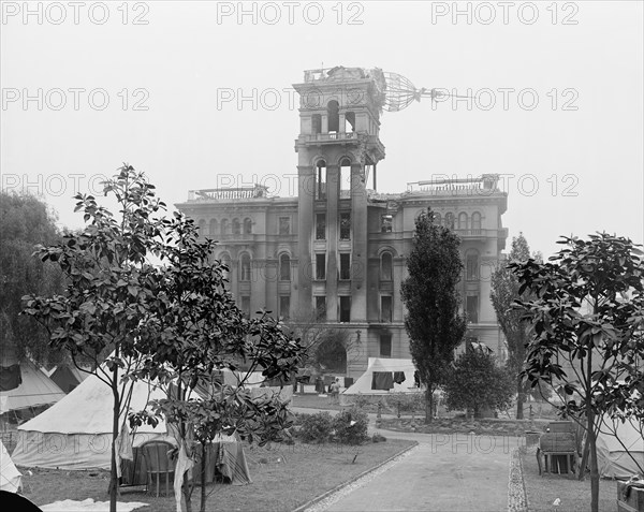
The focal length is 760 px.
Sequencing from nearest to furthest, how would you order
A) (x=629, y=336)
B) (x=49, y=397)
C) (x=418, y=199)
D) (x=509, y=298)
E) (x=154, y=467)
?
(x=629, y=336), (x=154, y=467), (x=49, y=397), (x=509, y=298), (x=418, y=199)

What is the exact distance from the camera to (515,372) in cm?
3691

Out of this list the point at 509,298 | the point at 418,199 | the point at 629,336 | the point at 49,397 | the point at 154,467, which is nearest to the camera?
the point at 629,336

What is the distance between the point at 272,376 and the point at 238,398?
0.72m

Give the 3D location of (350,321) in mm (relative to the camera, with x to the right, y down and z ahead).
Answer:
(2396, 5516, 64125)

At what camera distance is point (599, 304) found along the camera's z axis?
32.2ft

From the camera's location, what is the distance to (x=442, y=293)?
3422cm

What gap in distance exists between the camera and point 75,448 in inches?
757

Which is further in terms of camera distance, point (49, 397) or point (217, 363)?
point (49, 397)

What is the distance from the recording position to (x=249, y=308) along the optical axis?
67688mm

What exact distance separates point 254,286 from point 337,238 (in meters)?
8.94

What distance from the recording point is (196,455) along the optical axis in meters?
10.6

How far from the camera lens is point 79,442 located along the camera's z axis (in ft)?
63.0

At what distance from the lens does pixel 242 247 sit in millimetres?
68812

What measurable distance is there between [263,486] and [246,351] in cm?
819

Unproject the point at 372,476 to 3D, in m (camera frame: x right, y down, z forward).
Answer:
(1.27, 5.49, 18.98)

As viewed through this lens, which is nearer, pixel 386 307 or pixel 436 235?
pixel 436 235

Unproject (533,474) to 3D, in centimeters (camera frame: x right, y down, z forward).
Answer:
(524, 541, 1880)

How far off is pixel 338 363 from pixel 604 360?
57.1 metres

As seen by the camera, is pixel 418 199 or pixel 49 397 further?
pixel 418 199

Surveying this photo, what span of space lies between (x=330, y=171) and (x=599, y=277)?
2218 inches

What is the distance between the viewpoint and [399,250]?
6588cm

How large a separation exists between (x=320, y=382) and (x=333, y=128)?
25.2 metres
